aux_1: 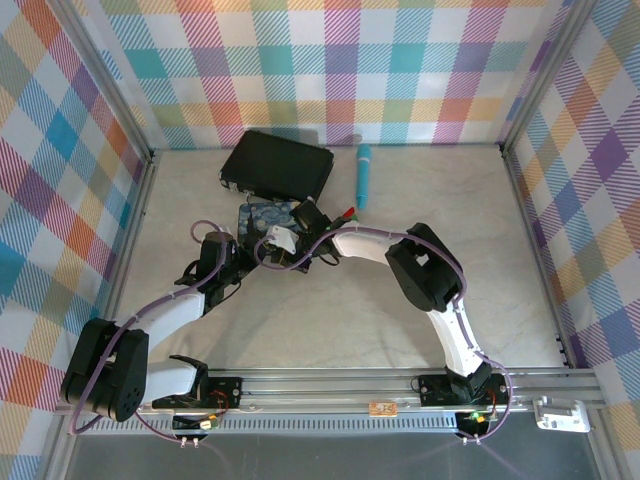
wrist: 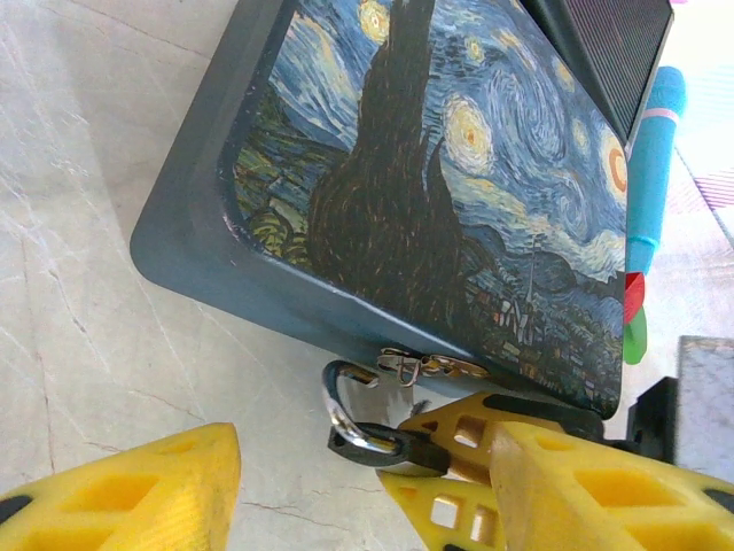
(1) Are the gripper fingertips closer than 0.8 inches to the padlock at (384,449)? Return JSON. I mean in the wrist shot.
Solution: {"value": false}
